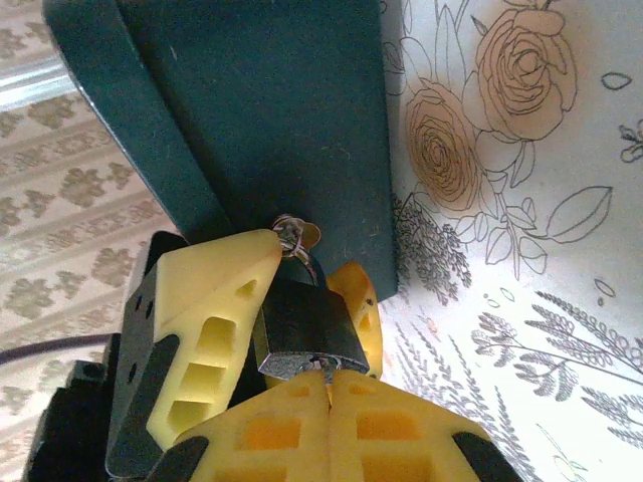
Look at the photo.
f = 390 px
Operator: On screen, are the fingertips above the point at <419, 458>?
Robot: yes
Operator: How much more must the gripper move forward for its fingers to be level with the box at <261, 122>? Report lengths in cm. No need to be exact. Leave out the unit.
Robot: 5
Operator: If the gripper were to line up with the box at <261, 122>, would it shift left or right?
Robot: left
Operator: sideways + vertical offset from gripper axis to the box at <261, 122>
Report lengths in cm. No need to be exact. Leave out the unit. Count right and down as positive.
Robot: (-2, -6)
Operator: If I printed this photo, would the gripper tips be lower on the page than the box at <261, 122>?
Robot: yes
